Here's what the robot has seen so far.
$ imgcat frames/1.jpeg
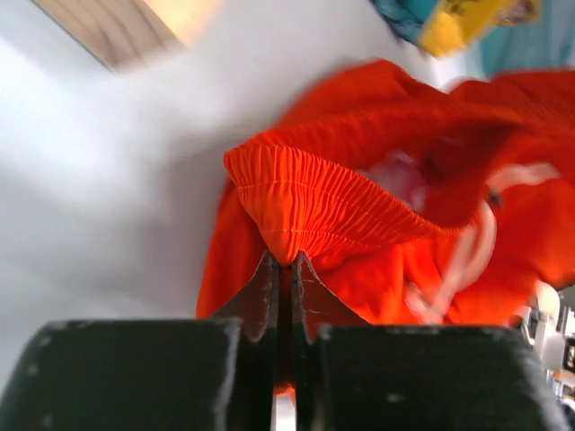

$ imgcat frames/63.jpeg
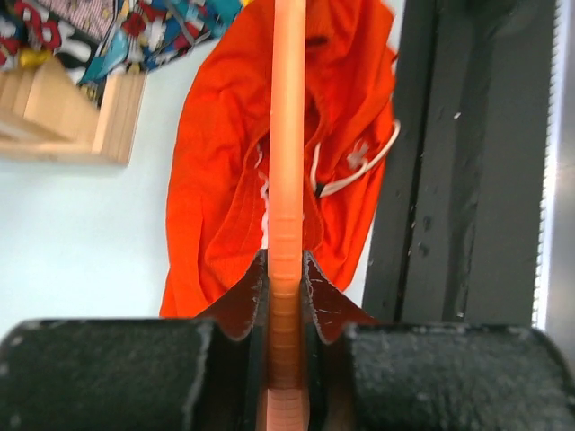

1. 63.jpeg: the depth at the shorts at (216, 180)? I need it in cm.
39.5 cm
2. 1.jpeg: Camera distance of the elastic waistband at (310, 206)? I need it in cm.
13.8 cm
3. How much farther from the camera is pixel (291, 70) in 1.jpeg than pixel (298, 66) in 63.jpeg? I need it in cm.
9.8 cm
